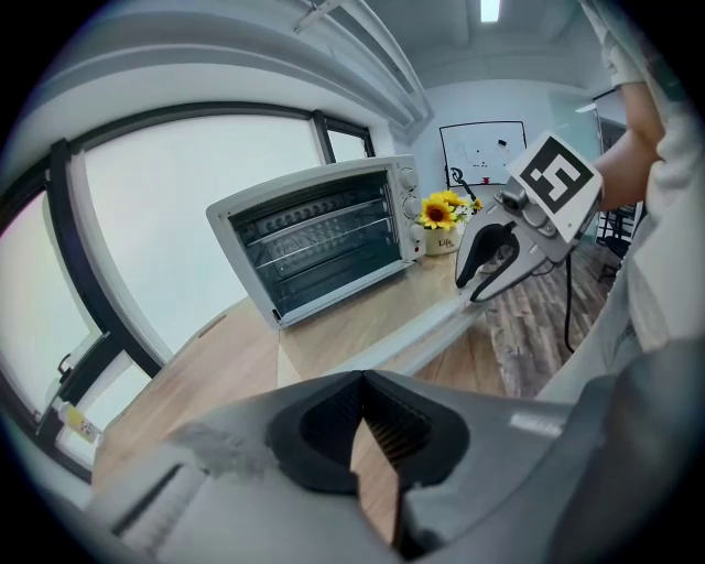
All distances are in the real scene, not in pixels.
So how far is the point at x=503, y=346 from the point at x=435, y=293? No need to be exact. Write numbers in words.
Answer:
One hundred sixty-two millimetres.
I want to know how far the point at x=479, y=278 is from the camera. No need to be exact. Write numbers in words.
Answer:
Two hundred six millimetres.
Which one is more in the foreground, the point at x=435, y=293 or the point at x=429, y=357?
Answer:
The point at x=429, y=357.
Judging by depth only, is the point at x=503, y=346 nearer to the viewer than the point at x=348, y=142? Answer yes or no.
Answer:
Yes.
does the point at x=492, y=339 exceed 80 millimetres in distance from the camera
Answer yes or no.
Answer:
Yes.
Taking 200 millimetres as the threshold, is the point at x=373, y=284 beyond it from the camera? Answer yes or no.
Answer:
Yes.
